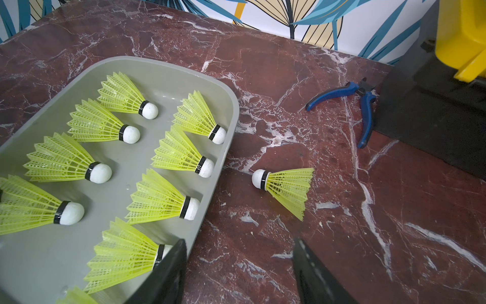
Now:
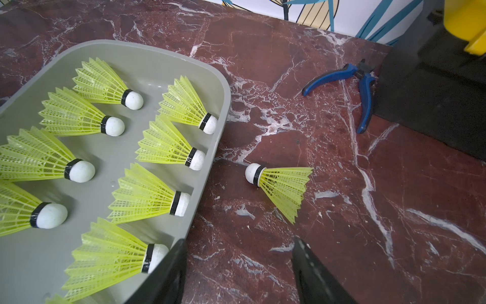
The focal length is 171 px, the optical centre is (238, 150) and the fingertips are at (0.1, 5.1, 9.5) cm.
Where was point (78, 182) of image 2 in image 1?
[96, 183]
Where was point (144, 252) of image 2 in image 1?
[155, 251]
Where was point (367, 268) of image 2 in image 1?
[366, 278]
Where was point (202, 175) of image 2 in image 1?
[211, 182]
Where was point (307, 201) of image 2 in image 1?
[309, 211]
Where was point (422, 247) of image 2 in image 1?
[420, 261]
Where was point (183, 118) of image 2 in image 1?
[194, 128]
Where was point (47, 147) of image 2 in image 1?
[69, 152]
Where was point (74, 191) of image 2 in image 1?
[90, 191]
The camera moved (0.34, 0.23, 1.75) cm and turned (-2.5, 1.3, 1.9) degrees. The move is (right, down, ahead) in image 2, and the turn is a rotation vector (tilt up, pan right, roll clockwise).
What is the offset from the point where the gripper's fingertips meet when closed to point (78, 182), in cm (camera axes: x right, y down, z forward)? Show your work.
In image 1: (96, 183)
Lens distortion: small
With the camera's turn undone = (96, 183) rotated by (2.5, -1.3, -1.9) degrees = (92, 181)
Parallax in x = 92 - 78 = 14 px
Pixels from centre = 92 - 238 = -146 px
Depth = (focal length * move right - pixels from centre * move ahead) / parallax = (171 * 0.34 - (-146) * 1.75) / 14 = (58.14 - (-255.5)) / 14 = 313.64 / 14 = 22.4 cm
Right of the camera: about -21.0 cm
Down from the camera: about 4.0 cm
From the fingertips = (right, down, depth) - fingertips = (-21.0, 4.0, 22.4) - (0.1, 5.1, 9.5) = (-21.1, -1.1, 12.9) cm
Would the fingertips close on that exact spot? no
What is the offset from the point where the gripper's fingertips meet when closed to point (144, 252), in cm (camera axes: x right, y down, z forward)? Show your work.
In image 1: (155, 251)
Lens distortion: small
With the camera's turn undone = (155, 251) rotated by (2.5, -1.3, -1.9) degrees = (156, 245)
Parallax in x = 156 - 144 = 12 px
Pixels from centre = 156 - 238 = -82 px
Depth = (focal length * move right - pixels from centre * move ahead) / parallax = (171 * 0.34 - (-82) * 1.75) / 12 = (58.14 - (-143.5)) / 12 = 201.64 / 12 = 16.8 cm
Right of the camera: about -9.3 cm
Down from the camera: about 9.4 cm
From the fingertips = (right, down, depth) - fingertips = (-9.3, 9.4, 16.8) - (0.1, 5.1, 9.5) = (-9.4, 4.3, 7.3) cm
Would the fingertips close on that exact spot? no
